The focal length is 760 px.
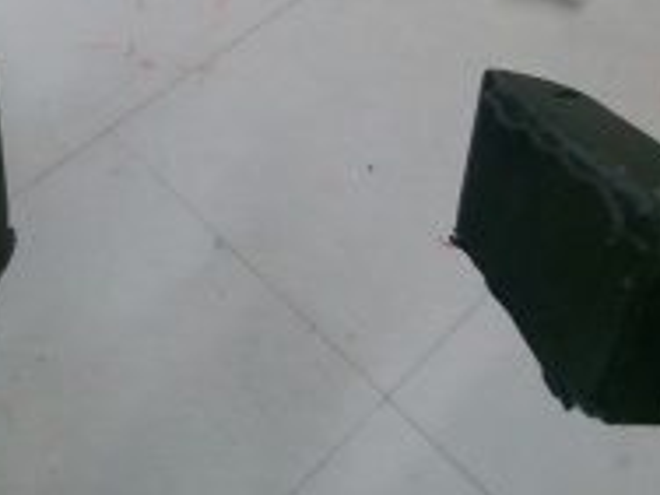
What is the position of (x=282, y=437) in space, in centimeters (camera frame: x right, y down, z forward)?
(-1.0, 3.8, 15.7)

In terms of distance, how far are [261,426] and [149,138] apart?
7.6 centimetres

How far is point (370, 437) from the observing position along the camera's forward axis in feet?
0.525

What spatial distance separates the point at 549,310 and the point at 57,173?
123 mm

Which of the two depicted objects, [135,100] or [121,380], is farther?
[135,100]

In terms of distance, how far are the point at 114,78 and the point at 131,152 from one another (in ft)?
0.079

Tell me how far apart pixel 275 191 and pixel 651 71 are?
11.0 centimetres

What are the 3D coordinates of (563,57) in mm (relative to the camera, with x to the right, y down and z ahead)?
(62, -52, 218)

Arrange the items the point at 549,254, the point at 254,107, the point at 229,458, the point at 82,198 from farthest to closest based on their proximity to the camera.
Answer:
the point at 254,107 > the point at 82,198 > the point at 229,458 > the point at 549,254

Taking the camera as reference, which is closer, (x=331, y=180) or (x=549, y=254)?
(x=549, y=254)

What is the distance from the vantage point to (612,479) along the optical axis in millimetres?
165

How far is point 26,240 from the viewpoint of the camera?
0.166 meters

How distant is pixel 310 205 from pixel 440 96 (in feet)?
0.163

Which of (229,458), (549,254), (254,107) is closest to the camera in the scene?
(549,254)

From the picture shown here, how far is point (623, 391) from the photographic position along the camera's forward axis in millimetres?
90

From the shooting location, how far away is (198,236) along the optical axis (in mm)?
174

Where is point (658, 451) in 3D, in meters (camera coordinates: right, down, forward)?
(0.064, 0.040, 0.170)

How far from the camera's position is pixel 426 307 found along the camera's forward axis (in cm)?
17.6

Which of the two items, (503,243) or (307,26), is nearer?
(503,243)

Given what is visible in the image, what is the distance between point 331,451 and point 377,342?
2.6 centimetres

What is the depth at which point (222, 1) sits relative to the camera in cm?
21.0

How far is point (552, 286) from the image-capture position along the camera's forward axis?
0.315 ft

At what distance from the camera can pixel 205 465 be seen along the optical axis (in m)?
0.151
